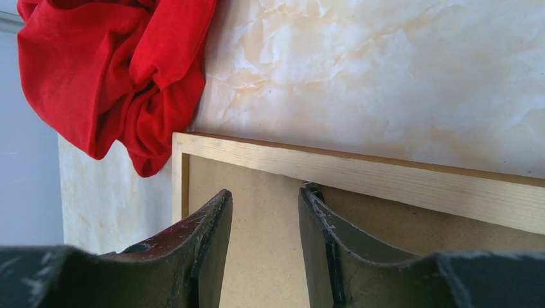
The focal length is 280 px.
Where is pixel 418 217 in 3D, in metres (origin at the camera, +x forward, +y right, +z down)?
(0.118, 0.062, 0.027)

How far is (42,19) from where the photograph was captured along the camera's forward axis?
0.19 m

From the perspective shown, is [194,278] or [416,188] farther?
[416,188]

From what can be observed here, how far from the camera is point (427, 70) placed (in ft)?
0.39

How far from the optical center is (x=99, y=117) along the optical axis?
0.21 metres

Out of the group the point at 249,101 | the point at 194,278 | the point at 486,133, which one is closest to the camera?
the point at 194,278

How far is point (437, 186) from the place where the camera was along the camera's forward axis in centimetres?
10.2

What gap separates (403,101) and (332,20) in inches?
2.30

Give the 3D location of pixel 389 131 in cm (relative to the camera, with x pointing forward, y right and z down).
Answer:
(13.1, 5.5, -1.2)

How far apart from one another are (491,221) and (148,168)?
26.1cm

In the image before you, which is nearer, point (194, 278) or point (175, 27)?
point (194, 278)

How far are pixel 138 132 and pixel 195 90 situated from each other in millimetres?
55

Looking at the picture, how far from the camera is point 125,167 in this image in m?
0.34

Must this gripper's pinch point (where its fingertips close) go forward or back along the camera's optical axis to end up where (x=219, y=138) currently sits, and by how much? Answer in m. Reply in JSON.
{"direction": "forward", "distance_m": 0.037}

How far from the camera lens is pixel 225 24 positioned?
20.1 centimetres

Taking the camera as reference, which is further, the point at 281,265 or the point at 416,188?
the point at 281,265

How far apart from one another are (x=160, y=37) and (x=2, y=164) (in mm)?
604

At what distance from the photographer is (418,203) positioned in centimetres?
10.7

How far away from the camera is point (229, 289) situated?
201 mm

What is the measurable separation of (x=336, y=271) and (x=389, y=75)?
98 mm

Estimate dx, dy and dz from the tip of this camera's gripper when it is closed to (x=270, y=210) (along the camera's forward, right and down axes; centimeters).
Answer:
(2.1, 0.2, 1.3)

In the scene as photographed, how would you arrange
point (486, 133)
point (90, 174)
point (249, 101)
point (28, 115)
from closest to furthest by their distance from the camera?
point (486, 133)
point (249, 101)
point (90, 174)
point (28, 115)

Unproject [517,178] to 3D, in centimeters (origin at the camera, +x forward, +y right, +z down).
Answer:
(9.7, 8.7, 0.8)

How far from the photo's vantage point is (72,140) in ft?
0.69

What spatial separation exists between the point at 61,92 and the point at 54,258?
224mm

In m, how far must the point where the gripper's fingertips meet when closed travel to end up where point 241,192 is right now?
0.04

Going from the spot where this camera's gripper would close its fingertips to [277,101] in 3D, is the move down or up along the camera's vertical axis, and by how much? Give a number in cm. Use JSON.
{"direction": "up", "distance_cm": 5.5}
